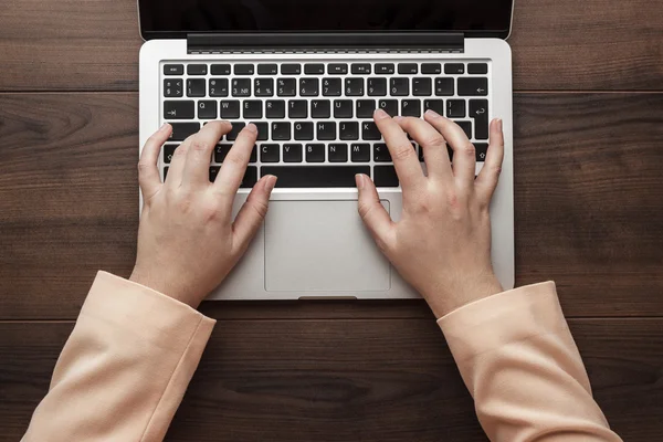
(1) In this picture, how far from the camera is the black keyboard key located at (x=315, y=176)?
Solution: That's 0.673 meters.
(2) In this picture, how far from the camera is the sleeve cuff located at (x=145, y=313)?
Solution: That's 0.627 meters.
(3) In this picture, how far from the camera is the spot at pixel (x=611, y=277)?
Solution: That's 0.701 meters.
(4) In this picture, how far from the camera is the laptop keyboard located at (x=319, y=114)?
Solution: That's 0.676 meters.
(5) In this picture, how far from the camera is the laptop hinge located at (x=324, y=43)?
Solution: That's 0.684 meters.
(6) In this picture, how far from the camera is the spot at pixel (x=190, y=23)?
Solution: That's 0.679 meters.
